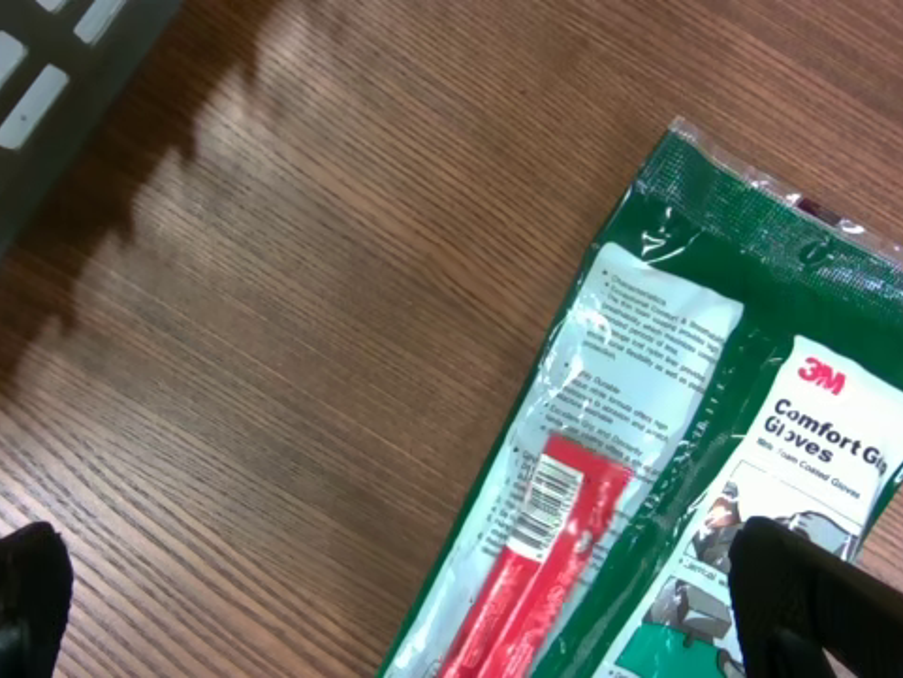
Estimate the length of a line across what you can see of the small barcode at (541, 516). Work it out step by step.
True size ≈ 3.2 cm
Opposite edges: (527, 557), (562, 463)
Size in pixels = √((562 − 527)² + (557 − 463)²) = 100 px
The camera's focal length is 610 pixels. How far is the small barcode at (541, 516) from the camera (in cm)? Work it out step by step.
Distance = focal length × true size ÷ size in pixels = 610 × 3.2 ÷ 100 = 19.5 cm
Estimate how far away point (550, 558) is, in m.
0.20
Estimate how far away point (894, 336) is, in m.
0.21
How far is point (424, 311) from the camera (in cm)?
22.0
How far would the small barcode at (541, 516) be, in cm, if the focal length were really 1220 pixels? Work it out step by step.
Distance = focal length × true size ÷ size in pixels = 1220 × 3.2 ÷ 100 = 39.0 cm
